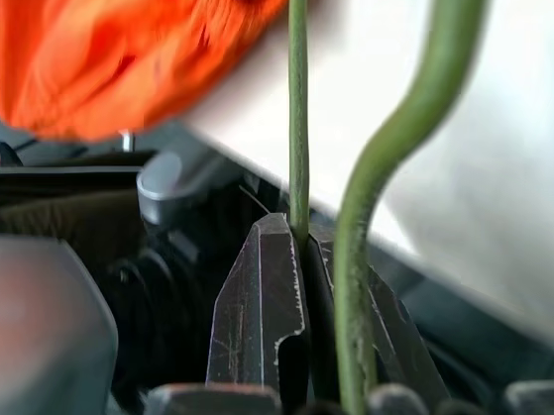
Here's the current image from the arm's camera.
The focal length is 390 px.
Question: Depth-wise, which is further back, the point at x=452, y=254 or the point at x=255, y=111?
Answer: the point at x=255, y=111

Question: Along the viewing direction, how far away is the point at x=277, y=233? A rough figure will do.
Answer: 8 cm

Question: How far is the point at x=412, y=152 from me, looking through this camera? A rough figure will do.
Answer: 6 cm

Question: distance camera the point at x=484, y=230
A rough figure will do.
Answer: 11 cm

